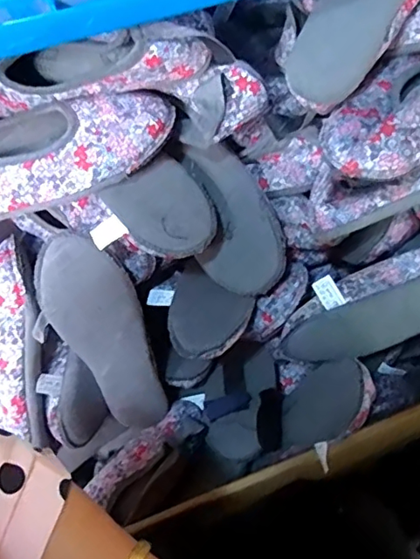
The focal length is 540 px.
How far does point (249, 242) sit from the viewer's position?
1.742 ft

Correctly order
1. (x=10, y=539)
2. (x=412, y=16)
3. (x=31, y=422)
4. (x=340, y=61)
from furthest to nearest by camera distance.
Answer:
1. (x=31, y=422)
2. (x=412, y=16)
3. (x=340, y=61)
4. (x=10, y=539)

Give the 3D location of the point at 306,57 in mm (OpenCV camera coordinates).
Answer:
(81, -186, 458)

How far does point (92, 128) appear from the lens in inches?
19.44

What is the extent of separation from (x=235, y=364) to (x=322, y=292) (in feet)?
0.61

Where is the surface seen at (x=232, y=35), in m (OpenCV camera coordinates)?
(0.027, -0.290, 0.649)

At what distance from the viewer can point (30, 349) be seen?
0.55 metres

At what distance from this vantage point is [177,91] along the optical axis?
51.5cm

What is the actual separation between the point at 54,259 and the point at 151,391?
19.3 cm

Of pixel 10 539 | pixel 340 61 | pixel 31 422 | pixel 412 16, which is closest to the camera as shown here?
pixel 10 539

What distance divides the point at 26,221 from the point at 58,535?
355mm

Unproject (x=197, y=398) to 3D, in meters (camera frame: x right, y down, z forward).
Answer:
(-0.016, 0.150, 0.678)

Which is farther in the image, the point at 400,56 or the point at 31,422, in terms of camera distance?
the point at 31,422

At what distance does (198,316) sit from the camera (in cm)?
56.3

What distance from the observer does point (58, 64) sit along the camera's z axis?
0.50m

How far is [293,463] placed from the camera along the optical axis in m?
0.57

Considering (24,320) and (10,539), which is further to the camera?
(24,320)

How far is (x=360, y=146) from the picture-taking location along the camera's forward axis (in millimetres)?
436

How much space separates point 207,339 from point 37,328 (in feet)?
0.57

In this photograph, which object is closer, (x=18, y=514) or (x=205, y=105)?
(x=18, y=514)

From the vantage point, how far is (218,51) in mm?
434

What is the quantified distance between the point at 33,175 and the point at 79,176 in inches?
1.62

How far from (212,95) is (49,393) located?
347mm
